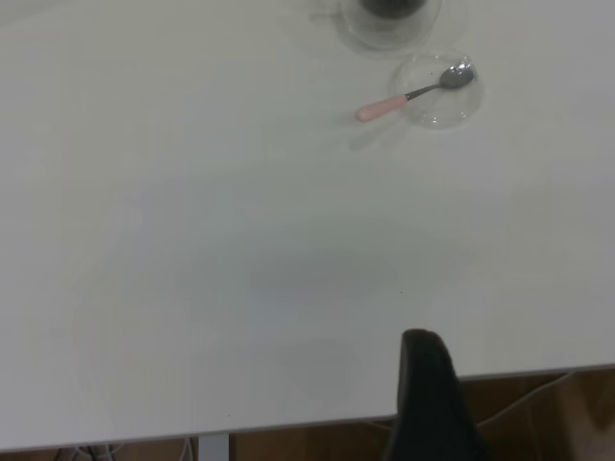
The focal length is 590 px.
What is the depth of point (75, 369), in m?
0.476
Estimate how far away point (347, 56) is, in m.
0.602
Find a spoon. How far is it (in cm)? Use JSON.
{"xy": [457, 76], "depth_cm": 58.2}
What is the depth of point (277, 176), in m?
0.545
